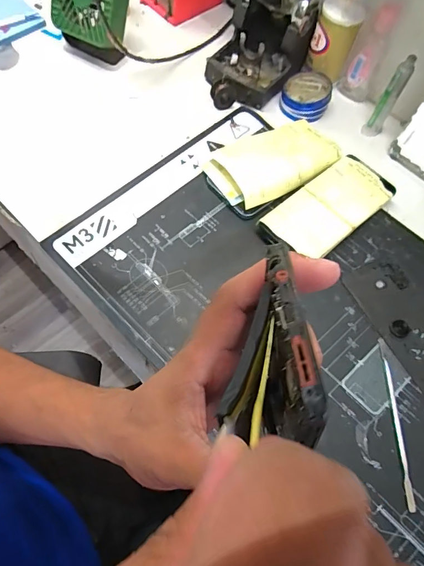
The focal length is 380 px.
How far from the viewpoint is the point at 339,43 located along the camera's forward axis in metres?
0.582

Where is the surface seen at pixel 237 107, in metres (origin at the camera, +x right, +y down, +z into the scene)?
(0.027, -0.222, 0.574)

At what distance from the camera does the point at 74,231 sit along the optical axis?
0.436 metres

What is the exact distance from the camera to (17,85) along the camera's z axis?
1.892 ft

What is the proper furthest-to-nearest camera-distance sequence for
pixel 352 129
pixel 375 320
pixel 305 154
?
pixel 352 129 → pixel 305 154 → pixel 375 320

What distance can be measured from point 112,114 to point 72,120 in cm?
6.2

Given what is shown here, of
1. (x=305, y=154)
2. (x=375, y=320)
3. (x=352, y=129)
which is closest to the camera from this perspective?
(x=375, y=320)

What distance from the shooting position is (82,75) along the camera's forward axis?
0.595 metres

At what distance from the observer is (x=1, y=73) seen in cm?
56.5

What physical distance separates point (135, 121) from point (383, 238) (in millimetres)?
389

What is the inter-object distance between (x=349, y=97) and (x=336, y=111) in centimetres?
3.4

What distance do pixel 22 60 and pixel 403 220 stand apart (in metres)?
0.560

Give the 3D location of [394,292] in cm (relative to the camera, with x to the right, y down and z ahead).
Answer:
(19.4, 1.9, 44.3)

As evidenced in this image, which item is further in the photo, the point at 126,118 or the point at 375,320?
the point at 126,118

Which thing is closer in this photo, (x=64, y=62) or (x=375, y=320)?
(x=375, y=320)

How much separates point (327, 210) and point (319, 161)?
0.238 feet

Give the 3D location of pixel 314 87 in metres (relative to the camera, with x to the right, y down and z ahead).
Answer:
(0.126, -0.242, 0.580)

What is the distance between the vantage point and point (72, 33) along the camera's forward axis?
1.845 feet

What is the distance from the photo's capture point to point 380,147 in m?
0.563

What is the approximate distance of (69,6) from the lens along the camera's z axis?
1.817 ft

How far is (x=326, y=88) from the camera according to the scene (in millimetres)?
576

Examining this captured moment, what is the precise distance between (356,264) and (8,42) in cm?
57.1
